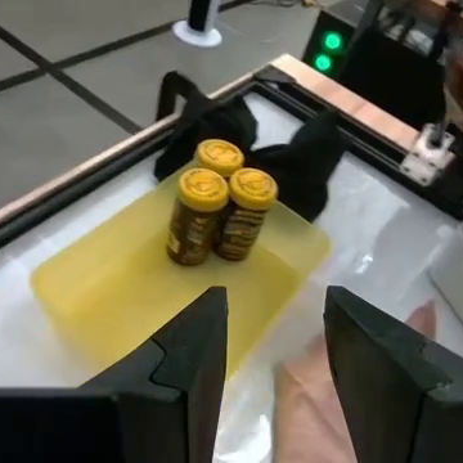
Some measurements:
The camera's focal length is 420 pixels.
(1) If a tool sits on the left side of the yellow-lidded spice jar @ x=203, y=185 in the camera's view and pushes it sideways, will the yellow-lidded spice jar move away from the gripper?
Solution: no
(2) If the camera pans steadily, which direction, left or right, makes the pink cloth @ x=311, y=439 drop out of view soonest?
Solution: left
(3) Which side of centre, right or left, is the only one the part of the pink cloth @ x=311, y=439 is absent from?
Solution: left
